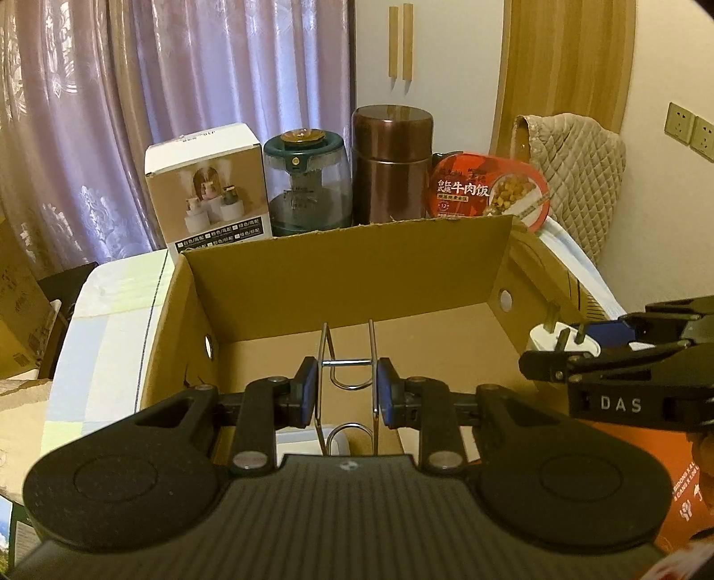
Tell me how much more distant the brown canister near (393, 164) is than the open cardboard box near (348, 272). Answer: 8.7 centimeters.
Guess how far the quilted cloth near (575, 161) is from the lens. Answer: 54.0 centimeters.
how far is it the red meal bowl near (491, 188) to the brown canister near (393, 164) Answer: 17.0 centimeters.
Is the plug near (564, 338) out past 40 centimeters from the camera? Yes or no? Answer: No.
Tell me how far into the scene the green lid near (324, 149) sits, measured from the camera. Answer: 36.8 centimeters.
